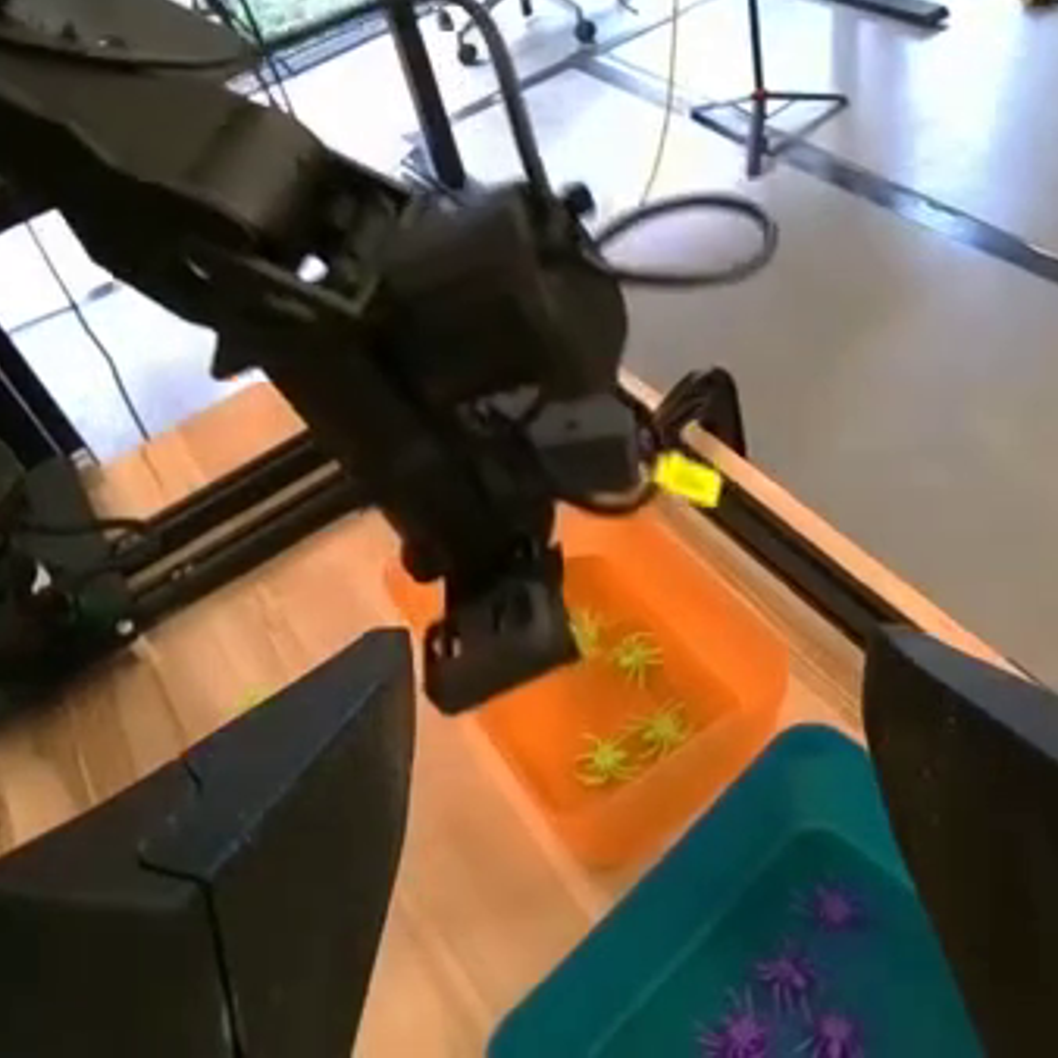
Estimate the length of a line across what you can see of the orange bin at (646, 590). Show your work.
Physical span ≈ 14.5 cm
Opposite edges: (518, 774), (715, 577)
Apparent span = √((715 − 518)² + (774 − 577)²) = 279 px
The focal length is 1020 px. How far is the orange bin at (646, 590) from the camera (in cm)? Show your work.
Distance = focal length × physical span ÷ apparent span = 1020 × 14.5 ÷ 279 = 53.0 cm
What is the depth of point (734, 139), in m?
2.657
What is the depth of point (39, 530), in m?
0.629
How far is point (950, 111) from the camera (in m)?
2.528
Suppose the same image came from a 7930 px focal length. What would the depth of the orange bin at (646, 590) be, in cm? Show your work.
Distance = focal length × physical span ÷ apparent span = 7930 × 14.5 ÷ 279 = 412.1 cm
